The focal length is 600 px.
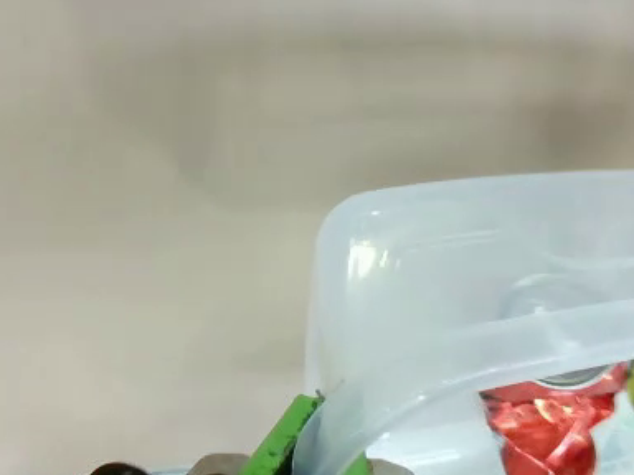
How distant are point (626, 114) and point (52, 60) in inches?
13.19

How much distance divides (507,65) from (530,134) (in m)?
0.048

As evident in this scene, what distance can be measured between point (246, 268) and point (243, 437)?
16.0 cm

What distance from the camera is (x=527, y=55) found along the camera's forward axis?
1.020 feet

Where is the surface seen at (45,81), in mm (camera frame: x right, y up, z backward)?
(-133, 79, -269)

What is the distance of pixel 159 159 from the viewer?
0.305m

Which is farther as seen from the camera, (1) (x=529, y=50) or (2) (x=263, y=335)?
(2) (x=263, y=335)

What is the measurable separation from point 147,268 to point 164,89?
0.357 feet

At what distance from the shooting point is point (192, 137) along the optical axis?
30.2 cm

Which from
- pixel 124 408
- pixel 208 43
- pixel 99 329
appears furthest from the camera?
pixel 124 408

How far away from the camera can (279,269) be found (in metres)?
0.357

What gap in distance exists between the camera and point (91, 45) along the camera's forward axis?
26.4 cm

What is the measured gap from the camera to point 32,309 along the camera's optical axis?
1.109 ft

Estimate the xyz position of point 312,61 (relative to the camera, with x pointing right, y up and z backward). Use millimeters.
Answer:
(-1, 88, -293)

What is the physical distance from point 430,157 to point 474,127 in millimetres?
31

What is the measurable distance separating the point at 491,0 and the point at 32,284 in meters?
0.304

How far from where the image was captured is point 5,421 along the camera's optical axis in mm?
384

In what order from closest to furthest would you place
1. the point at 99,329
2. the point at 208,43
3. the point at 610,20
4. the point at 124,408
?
1. the point at 208,43
2. the point at 610,20
3. the point at 99,329
4. the point at 124,408

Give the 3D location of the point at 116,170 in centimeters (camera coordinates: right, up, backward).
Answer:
(-10.5, 3.6, -30.3)

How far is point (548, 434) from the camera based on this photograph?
248 mm

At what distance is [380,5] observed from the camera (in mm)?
282

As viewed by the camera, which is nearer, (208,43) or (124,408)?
(208,43)

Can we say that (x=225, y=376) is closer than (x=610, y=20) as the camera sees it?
No
